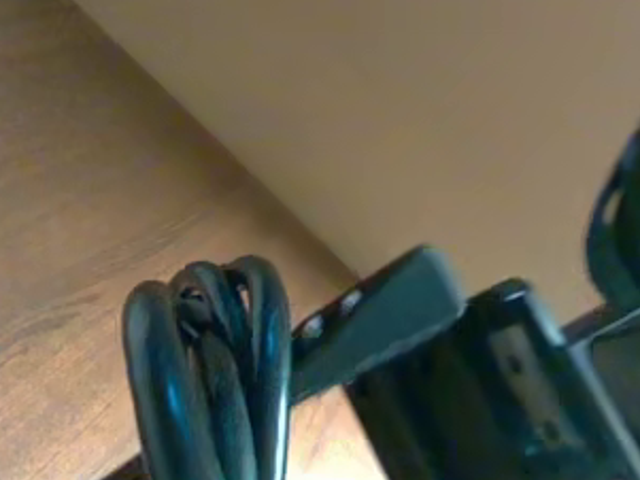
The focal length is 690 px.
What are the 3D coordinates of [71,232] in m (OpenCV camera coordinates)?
(-0.230, -0.007, 0.619)

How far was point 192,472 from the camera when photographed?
0.212 feet

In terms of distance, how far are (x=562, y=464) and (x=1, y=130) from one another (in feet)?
2.020

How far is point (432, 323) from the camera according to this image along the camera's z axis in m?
0.180

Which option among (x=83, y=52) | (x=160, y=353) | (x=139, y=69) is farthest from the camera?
(x=139, y=69)

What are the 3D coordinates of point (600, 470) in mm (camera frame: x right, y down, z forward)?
(72, 60, 182)

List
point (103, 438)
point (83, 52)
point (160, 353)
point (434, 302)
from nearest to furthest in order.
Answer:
point (160, 353) < point (434, 302) < point (103, 438) < point (83, 52)

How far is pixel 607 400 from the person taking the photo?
0.184 meters

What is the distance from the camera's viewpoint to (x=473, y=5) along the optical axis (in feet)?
2.592

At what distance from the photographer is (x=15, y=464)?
43.9 cm

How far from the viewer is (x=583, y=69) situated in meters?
0.782

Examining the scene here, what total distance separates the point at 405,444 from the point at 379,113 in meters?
0.677

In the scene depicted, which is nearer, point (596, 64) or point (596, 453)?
point (596, 453)

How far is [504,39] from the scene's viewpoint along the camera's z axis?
79.2 centimetres

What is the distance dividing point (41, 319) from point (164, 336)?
504mm

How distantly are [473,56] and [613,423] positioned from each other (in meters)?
0.677

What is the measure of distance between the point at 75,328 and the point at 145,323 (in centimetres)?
51.2

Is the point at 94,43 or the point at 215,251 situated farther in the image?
the point at 94,43

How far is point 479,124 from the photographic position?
83.0cm

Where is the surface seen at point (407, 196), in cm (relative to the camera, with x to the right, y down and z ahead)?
(10.6, -5.3, 88.2)

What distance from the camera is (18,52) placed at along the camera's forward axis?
0.746 m

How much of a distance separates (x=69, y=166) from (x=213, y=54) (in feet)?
0.952

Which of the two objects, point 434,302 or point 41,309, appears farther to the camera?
point 41,309
